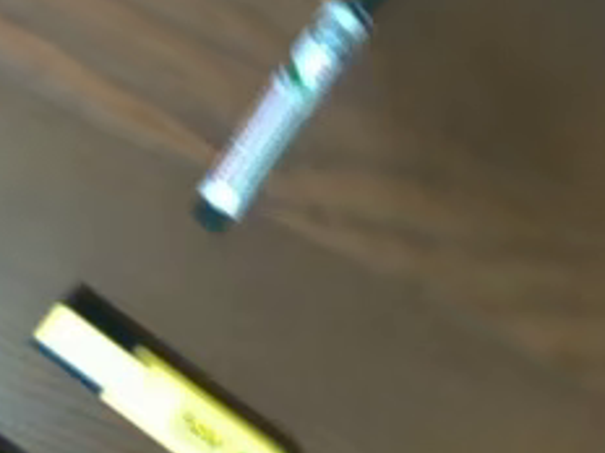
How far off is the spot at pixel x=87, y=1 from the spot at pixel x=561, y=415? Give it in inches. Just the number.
10.3
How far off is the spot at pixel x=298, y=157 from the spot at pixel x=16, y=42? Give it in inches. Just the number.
4.6
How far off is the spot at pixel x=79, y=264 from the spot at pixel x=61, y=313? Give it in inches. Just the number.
0.9
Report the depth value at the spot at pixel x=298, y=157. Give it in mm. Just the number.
342
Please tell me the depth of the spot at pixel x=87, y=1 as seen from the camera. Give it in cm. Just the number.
32.1
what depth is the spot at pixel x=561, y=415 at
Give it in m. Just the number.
0.372
